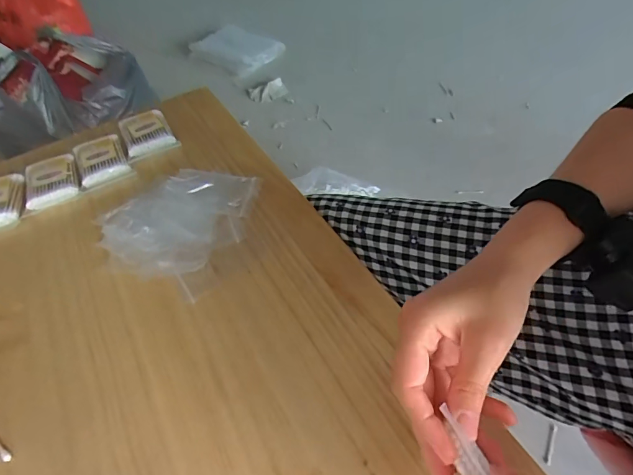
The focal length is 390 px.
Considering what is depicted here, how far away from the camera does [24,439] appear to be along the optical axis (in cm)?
30.2

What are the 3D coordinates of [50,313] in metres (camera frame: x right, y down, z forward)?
(-0.252, 0.071, 0.371)

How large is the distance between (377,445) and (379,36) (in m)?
1.144

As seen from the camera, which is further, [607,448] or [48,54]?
[48,54]

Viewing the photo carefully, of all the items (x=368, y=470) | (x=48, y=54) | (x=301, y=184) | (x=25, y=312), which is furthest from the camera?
(x=48, y=54)

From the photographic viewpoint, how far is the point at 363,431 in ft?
0.946

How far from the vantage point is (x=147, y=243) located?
39.9 cm

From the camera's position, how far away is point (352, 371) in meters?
0.318

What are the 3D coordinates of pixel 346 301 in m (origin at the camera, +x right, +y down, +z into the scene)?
(0.028, 0.059, 0.356)

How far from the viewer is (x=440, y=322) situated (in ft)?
0.748

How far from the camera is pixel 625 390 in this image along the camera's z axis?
0.298 m

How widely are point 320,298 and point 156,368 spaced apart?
6.00 inches

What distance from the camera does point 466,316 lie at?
8.96 inches

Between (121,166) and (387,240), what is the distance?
1.091 feet

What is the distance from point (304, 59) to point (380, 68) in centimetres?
28.2

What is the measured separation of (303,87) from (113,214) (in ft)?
3.736

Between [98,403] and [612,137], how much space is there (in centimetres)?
45.6

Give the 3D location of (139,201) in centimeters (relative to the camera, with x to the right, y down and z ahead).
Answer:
(-19.8, -4.1, 43.4)

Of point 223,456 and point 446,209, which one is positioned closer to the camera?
point 223,456

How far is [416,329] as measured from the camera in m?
0.227

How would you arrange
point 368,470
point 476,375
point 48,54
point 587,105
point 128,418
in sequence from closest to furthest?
point 476,375 < point 368,470 < point 128,418 < point 48,54 < point 587,105

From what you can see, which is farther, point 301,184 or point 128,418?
point 301,184

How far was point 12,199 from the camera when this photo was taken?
17.73 inches
